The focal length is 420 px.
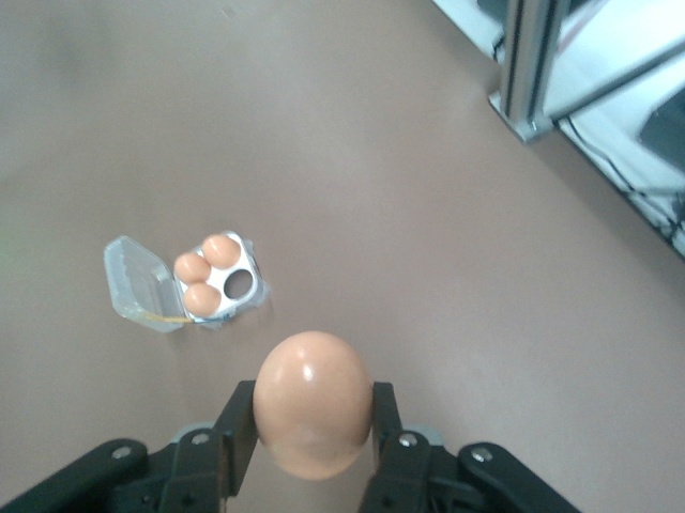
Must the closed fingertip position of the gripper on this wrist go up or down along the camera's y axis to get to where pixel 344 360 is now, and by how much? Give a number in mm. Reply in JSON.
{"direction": "up", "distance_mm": 24}

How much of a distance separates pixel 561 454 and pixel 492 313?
14.7 cm

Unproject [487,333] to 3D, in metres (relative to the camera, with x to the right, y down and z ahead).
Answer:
(0.153, 0.081, 0.443)

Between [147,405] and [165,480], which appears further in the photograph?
[147,405]

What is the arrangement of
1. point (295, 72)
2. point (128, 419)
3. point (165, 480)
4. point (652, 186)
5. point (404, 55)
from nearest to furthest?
point (165, 480) → point (652, 186) → point (128, 419) → point (404, 55) → point (295, 72)

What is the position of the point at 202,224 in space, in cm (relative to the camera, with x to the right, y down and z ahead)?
(-20.6, -4.8, 59.8)

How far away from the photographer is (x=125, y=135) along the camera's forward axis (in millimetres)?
716

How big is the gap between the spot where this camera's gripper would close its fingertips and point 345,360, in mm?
34

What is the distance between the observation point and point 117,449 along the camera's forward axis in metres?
0.110

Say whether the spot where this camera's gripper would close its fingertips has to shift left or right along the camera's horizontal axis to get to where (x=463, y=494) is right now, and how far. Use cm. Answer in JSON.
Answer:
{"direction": "right", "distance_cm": 4.0}

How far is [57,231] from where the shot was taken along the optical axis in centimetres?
67.1

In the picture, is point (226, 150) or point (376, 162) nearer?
point (376, 162)

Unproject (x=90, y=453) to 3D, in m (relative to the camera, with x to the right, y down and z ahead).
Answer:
(-0.068, 0.053, 0.110)

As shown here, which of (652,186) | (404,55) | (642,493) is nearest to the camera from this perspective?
(642,493)

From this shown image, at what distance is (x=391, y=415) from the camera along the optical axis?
134mm

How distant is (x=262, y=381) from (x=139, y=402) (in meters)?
0.464

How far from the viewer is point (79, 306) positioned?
23.65 inches

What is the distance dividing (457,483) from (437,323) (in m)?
0.364

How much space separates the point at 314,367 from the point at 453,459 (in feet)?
0.166

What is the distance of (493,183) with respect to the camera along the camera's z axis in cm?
50.7

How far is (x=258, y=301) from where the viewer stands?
518mm

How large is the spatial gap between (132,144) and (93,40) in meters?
0.344

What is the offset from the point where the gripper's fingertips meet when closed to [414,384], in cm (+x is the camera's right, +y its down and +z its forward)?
(8.5, 7.6, 28.0)

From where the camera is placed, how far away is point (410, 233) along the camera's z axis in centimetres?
51.0

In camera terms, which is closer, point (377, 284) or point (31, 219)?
point (377, 284)

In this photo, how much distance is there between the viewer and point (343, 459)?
5.34 inches

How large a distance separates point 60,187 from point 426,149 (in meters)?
0.623
